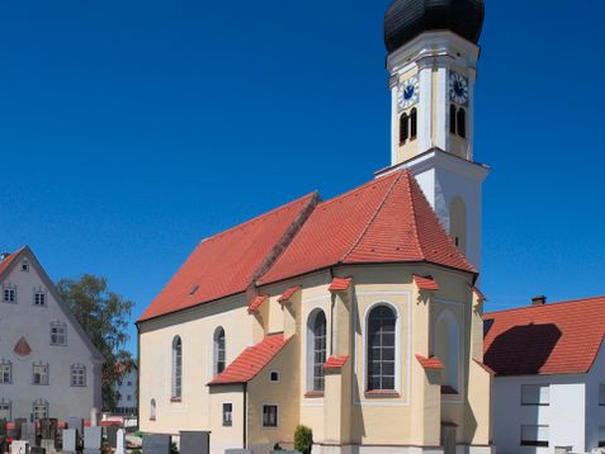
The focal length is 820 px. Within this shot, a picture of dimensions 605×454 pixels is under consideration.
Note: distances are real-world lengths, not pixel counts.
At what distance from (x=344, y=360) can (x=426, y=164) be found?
10.9 m

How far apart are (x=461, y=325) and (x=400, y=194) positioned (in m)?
5.53

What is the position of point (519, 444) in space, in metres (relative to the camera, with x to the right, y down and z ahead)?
(9.54, 9.59, 37.13)

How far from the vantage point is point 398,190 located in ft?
107

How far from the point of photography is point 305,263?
32900 millimetres

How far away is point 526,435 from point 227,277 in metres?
15.1

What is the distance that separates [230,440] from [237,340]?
5.35 meters

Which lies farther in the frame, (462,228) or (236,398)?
(462,228)

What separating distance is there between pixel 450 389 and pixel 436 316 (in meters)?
2.70

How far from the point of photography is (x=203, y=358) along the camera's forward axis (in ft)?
127

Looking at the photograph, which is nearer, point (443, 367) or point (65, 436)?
point (443, 367)

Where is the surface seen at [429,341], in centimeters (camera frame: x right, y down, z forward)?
(443, 403, 2926)

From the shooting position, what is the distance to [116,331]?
63024mm

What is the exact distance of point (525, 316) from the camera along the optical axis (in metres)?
41.5

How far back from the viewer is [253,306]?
3432 cm

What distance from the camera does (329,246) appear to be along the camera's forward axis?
3252 centimetres

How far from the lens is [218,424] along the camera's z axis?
32373 mm

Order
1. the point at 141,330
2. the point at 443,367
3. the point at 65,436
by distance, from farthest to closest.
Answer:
the point at 141,330, the point at 65,436, the point at 443,367

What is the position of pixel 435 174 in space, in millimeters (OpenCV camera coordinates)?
(5710, -2269, 35730)

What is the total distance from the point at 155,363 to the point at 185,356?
4.82 metres

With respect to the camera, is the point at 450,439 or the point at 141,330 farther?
the point at 141,330

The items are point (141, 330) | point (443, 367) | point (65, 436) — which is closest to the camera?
point (443, 367)

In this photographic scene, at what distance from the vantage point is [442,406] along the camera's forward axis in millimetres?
29807
